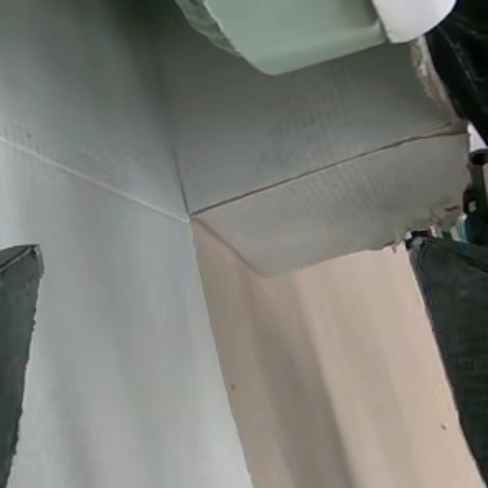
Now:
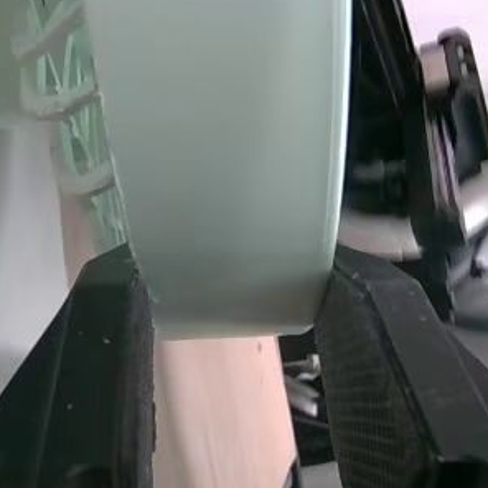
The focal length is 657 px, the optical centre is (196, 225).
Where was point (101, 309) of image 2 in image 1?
on the gripper
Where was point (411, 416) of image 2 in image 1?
on the gripper
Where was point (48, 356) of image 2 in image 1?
on the gripper
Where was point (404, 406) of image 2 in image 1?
on the gripper
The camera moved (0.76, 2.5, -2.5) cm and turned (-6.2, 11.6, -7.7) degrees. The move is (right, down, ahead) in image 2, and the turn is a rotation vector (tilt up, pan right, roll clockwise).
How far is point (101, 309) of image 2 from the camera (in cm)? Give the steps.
Same point in image 1: it moves with the camera, so can't triangulate
Estimated depth ~ 7.4 cm
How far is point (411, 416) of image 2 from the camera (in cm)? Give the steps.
Same point in image 1: it moves with the camera, so can't triangulate
Estimated depth ~ 6.0 cm
